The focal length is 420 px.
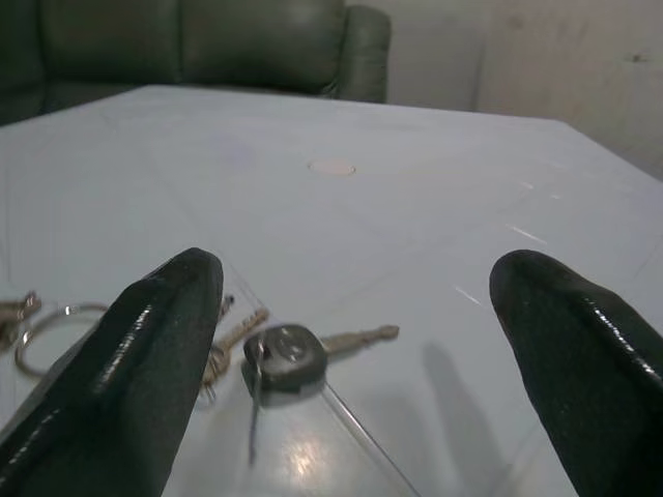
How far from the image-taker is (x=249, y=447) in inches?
5.70

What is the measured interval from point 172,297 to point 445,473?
0.119 metres

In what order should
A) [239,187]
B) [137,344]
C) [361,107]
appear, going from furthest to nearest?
[361,107] → [239,187] → [137,344]

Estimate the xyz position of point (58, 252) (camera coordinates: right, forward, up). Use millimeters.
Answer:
(-164, 247, -4)

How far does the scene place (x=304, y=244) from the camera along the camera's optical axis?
0.275 m

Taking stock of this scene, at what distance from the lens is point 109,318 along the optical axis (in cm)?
6.5

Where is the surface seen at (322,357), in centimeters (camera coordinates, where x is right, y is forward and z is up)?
(-0.4, 18.2, -4.9)

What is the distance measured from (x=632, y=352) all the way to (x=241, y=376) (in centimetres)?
14.1

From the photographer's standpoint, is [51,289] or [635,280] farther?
[635,280]

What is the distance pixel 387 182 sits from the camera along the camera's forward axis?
0.395m

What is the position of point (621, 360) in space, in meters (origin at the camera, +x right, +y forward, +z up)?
(0.043, 0.062, -0.017)

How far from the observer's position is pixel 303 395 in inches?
6.53

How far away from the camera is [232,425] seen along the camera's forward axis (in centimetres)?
15.1

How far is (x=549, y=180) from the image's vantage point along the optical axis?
44.3 cm

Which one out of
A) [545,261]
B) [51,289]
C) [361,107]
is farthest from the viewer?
[361,107]

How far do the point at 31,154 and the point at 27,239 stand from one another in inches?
7.60

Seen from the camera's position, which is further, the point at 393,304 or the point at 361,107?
the point at 361,107

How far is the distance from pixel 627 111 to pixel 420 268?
75.4 cm

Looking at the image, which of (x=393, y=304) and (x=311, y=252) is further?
(x=311, y=252)

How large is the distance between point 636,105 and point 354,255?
0.770m

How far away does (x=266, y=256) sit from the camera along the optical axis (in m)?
0.258

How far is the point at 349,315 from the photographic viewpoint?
211mm

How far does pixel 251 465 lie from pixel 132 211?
0.225m
